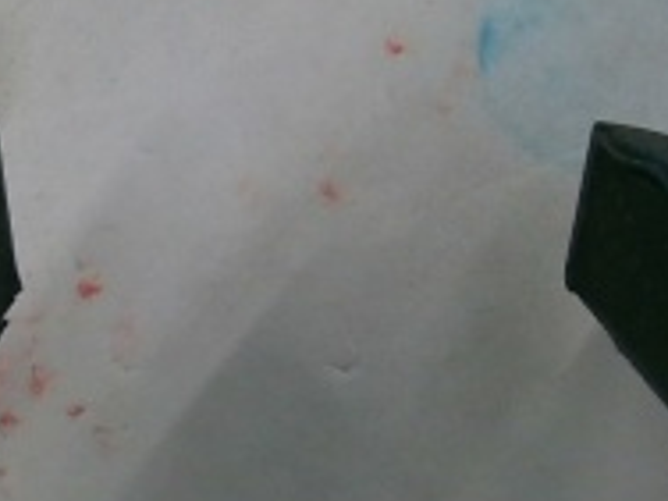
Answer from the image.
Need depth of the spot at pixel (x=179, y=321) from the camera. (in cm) approx. 12.7 centimeters
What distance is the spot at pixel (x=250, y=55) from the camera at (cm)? approx. 14.2 centimeters
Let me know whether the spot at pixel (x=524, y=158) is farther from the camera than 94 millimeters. yep
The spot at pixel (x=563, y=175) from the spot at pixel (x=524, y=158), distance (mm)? approx. 7 millimeters
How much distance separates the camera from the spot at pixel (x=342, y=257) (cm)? approx. 12.6 centimeters
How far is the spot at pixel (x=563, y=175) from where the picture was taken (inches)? approx. 4.9 inches
